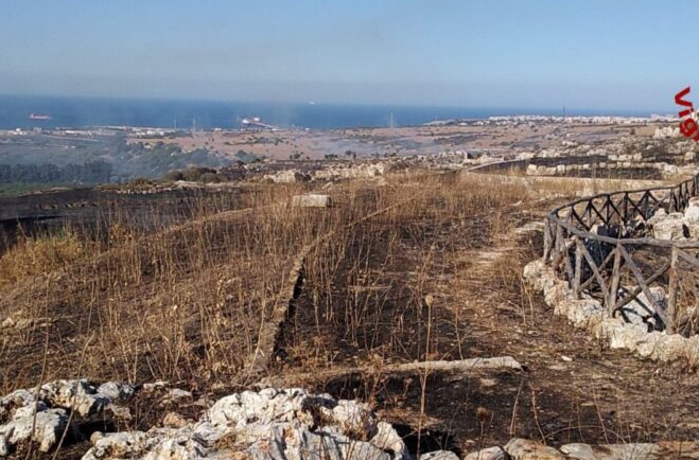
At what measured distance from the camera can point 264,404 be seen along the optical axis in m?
4.00

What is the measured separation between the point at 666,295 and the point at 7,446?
23.7 ft

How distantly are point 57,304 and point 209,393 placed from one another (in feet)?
13.6

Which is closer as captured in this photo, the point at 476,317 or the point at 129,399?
the point at 129,399

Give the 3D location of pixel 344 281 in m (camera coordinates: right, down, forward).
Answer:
(-0.07, 0.67, 8.68)

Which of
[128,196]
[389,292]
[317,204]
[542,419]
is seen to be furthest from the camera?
[128,196]

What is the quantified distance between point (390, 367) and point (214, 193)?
15035 millimetres

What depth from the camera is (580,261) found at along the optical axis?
7.09 meters

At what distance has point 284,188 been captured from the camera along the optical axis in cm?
1725

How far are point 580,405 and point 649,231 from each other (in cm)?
837

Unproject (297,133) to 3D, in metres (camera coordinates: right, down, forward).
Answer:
(-5.73, -10.72, 74.08)

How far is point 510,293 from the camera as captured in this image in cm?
812

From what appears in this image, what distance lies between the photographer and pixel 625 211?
40.4 ft

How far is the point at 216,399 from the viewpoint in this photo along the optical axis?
199 inches

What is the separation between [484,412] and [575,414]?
66 cm

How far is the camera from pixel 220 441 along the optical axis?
3613 mm

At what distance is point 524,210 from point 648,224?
312 cm

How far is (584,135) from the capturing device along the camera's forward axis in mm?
49517

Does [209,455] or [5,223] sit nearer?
[209,455]

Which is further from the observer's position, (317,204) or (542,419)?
(317,204)

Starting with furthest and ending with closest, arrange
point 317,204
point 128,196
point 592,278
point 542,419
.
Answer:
point 128,196 > point 317,204 > point 592,278 > point 542,419

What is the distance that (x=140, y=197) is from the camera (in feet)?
65.2

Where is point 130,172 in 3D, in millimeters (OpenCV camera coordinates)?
(-16410, -4344, 50664)
